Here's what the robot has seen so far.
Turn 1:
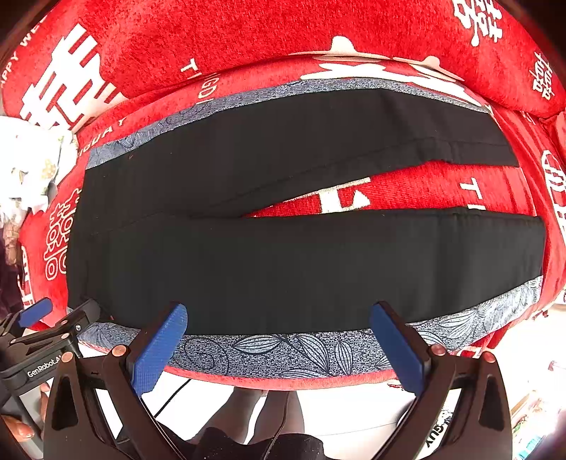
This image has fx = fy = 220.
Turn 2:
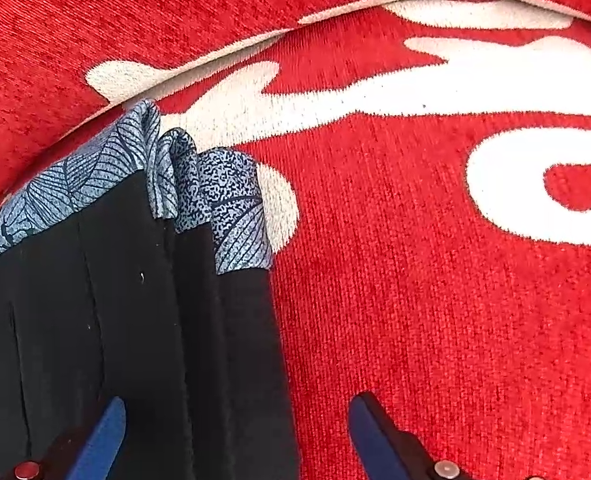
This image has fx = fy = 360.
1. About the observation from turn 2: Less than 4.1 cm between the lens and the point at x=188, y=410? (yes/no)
no
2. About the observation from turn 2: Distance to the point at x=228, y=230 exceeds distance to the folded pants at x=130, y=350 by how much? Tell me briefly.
Close to 2 cm.
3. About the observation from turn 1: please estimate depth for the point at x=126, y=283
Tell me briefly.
Estimated at 22 cm.
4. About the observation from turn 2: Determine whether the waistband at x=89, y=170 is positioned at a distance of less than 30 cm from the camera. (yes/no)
yes
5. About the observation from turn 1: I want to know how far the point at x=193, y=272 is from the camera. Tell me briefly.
Around 21 cm.
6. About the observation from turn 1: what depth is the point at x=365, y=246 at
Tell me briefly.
Depth: 19 cm.
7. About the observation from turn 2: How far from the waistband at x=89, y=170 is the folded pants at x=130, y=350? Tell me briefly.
Approximately 8 cm.
